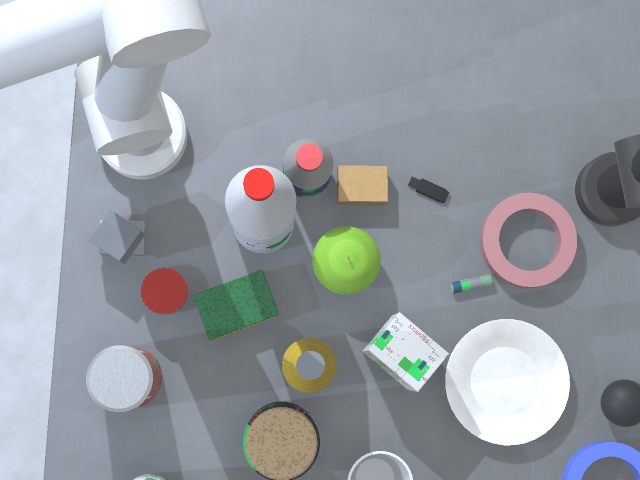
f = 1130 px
(1) Point <261, 417> — depth? Round it.
Solution: Around 1.3 metres
(2) The plate at <507, 382> is how far from the camera? Round it.
Solution: Around 1.4 metres
(3) If I'm looking through this camera, how far away is the box at <405, 352>? Round it.
Solution: Around 1.3 metres
(4) Give an estimate of the distance between point <416, 158> and the plate at <507, 382>. Round it.
Solution: Around 0.3 metres
(5) The cube at <117, 237> closer than 3 metres to the lens?
Solution: Yes
(6) What depth would a depth sensor at the camera report for point <472, 379>? Round it.
Solution: Around 1.4 metres
(7) From the camera, how far is point <541, 397>? Round it.
Solution: Around 1.4 metres
(8) So how far away from us is the plug at <429, 189> in this picture? Round it.
Solution: Around 1.4 metres
